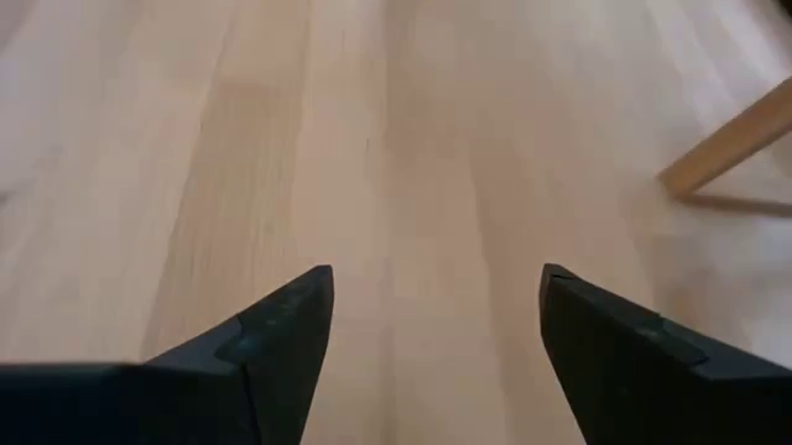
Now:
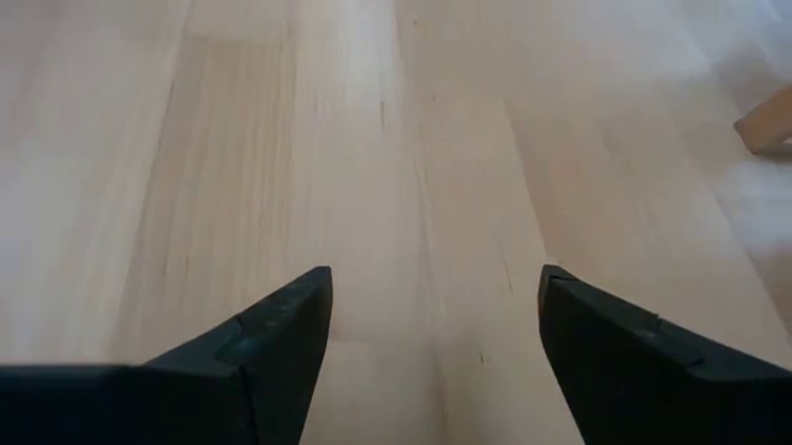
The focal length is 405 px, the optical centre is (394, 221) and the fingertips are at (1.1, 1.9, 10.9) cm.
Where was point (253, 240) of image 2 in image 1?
[258, 248]
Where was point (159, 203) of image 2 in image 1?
[188, 217]
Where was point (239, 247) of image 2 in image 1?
[247, 254]
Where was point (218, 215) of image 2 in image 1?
[233, 229]
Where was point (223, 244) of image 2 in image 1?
[235, 251]
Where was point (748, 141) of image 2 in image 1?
[670, 188]
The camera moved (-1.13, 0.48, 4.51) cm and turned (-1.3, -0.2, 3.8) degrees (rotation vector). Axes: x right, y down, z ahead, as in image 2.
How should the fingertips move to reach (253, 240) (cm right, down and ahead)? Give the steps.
Match in image 1: (258, 248)
Lens distortion: small
With the camera's turn undone = (258, 248) rotated by (1.3, 0.2, -3.8) degrees = (262, 248)
Disparity in x = 262 - 253 = 9 px, too small to triangulate
Estimated depth ≈ 13.7 cm
Right of the camera = (x - centre x) · depth / focal length = (253 - 394) · 13.7 / 405 = -4.8 cm
Down from the camera = (y - centre y) · depth / focal length = (240 - 221) · 13.7 / 405 = 0.6 cm
Offset = (right, down, depth) - fingertips = (-4.8, 0.6, 13.7) - (1.1, 1.9, 10.9) = (-5.9, -1.3, 2.8) cm
Between the fingers? no
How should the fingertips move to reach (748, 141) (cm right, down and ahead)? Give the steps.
Match in image 1: (670, 188)
Lens distortion: small
With the camera's turn undone = (670, 188) rotated by (1.3, 0.2, -3.8) degrees = (670, 160)
Disparity in x = 670 - 748 = -78 px
Pixels from centre = 670 - 394 = 276 px
Depth = (focal length · move right - pixels from centre · move ahead) / disparity = (405 · (-1.13) - 276 · 4.51) / (-78) = (-457.65 - 1244.76) / (-78) = -1702.41 / (-78) = 21.8 cm
Right of the camera ≈ 19.4 cm
Down from the camera ≈ -4.4 cm
Offset = (right, down, depth) - fingertips = (19.4, -4.4, 21.8) - (1.1, 1.9, 10.9) = (18.3, -6.3, 10.9) cm
Between the fingers? no
